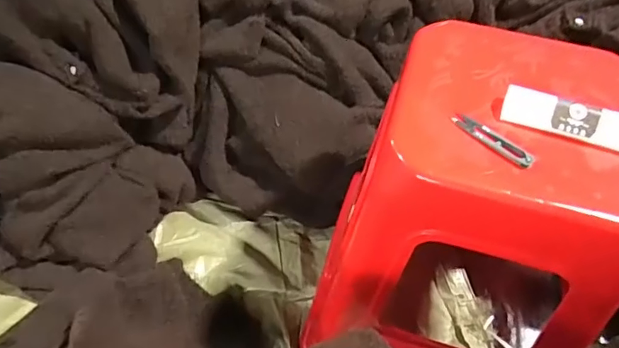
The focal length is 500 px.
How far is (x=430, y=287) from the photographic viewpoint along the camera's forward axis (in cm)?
97.6

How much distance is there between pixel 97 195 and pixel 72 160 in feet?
0.263

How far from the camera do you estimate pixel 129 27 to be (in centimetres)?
88.8

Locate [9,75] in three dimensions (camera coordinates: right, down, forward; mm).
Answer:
(-515, -170, 858)

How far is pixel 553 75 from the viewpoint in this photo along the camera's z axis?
2.099 ft

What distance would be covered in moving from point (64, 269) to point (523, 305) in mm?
909

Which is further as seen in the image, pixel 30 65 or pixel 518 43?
pixel 30 65

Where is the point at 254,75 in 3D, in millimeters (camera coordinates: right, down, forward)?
(-109, -195, 989)

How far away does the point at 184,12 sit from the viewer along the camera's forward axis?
94.0 cm

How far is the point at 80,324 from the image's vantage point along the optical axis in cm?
77.3

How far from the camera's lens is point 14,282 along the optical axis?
36.83 inches

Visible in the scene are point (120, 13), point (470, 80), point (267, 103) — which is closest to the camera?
point (470, 80)

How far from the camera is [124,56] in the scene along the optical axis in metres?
0.911

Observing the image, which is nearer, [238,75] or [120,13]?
[120,13]

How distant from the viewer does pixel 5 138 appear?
0.846 m

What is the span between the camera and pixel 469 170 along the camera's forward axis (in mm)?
534

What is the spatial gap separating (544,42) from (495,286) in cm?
52.2

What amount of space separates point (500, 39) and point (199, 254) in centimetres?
68.1

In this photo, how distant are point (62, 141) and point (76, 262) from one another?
0.232 metres

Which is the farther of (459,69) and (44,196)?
(44,196)

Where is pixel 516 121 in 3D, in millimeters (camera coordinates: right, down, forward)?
(240, -61, 578)

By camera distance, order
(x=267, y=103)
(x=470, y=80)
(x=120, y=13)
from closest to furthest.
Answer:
(x=470, y=80) → (x=120, y=13) → (x=267, y=103)

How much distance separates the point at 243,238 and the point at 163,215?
0.600 ft
